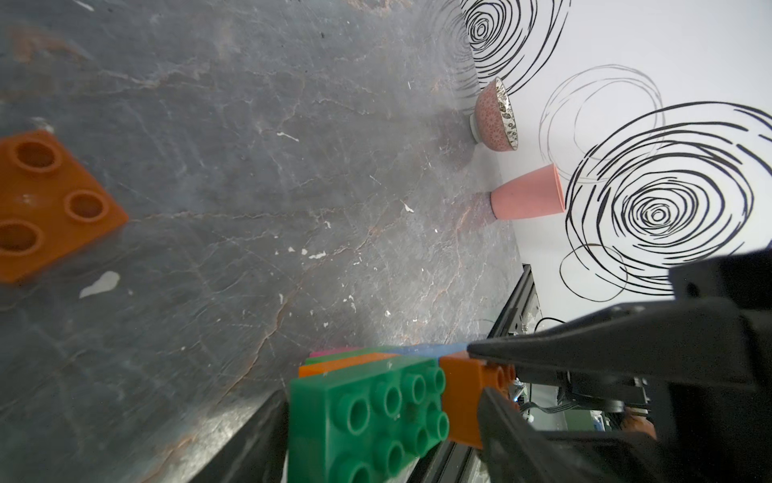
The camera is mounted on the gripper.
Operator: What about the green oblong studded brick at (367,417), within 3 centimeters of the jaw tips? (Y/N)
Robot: Y.
